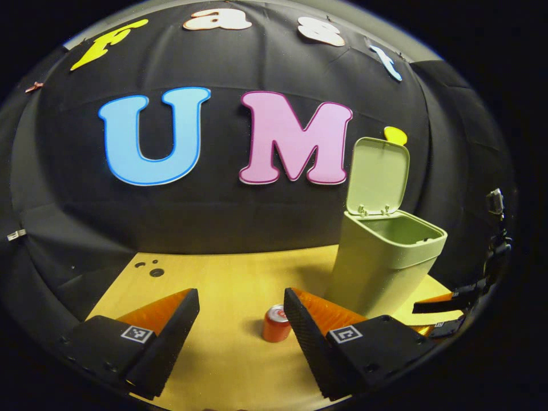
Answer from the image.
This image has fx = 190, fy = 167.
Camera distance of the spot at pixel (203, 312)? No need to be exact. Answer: 15 inches or so.
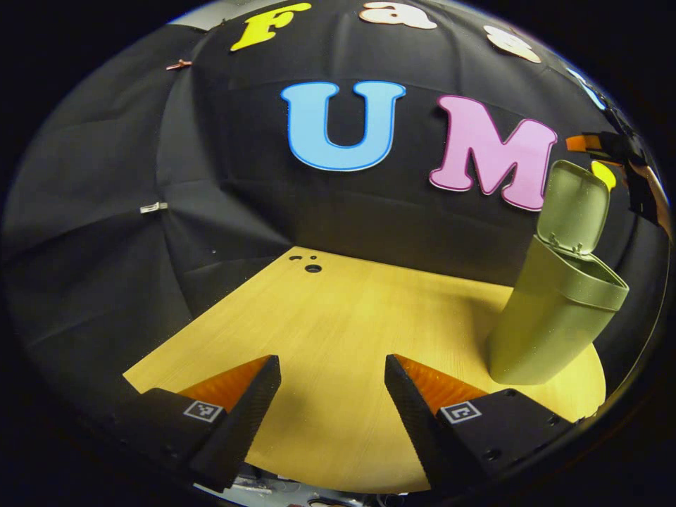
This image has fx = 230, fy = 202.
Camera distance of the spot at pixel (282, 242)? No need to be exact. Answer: 32 inches or so.
